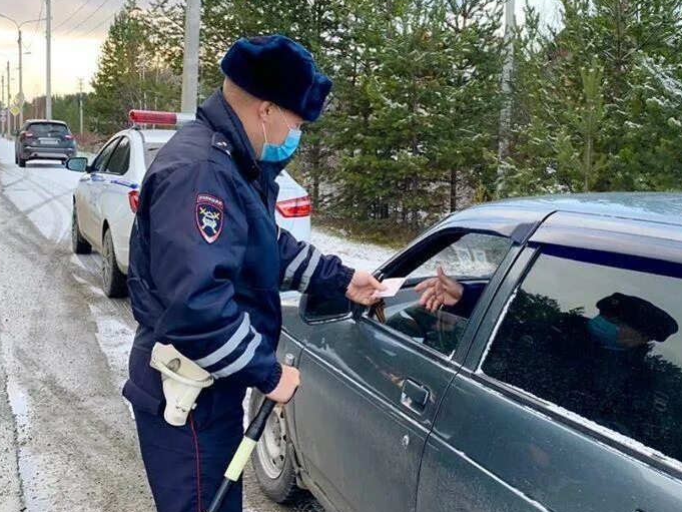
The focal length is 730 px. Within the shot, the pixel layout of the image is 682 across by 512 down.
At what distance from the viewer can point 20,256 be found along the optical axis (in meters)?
9.77

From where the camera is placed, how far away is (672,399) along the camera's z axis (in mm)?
1552

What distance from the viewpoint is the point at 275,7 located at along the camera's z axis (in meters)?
16.1

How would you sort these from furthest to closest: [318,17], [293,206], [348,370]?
1. [318,17]
2. [293,206]
3. [348,370]

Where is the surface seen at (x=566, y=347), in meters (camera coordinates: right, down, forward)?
(0.60, 0.24, 1.89)

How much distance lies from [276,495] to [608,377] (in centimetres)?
223

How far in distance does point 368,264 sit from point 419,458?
770 cm

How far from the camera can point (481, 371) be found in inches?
81.3

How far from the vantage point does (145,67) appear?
125 feet

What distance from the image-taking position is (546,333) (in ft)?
6.39

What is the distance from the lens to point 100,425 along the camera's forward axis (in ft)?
14.7

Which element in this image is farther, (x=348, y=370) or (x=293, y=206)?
(x=293, y=206)

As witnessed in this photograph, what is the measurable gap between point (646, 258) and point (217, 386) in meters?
1.22

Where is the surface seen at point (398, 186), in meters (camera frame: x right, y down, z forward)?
(1.02, -1.22, 12.82)

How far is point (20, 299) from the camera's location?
24.5 feet

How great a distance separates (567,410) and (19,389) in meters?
4.22

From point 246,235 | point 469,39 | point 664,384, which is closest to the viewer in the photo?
point 664,384

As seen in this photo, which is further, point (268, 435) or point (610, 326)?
point (268, 435)

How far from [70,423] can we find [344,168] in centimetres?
882

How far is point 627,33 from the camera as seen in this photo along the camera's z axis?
380 inches

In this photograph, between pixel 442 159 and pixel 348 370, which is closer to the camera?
pixel 348 370

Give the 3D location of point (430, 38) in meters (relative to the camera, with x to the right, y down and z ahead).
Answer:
(1.43, -3.50, 11.52)

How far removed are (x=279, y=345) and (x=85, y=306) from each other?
4390 millimetres
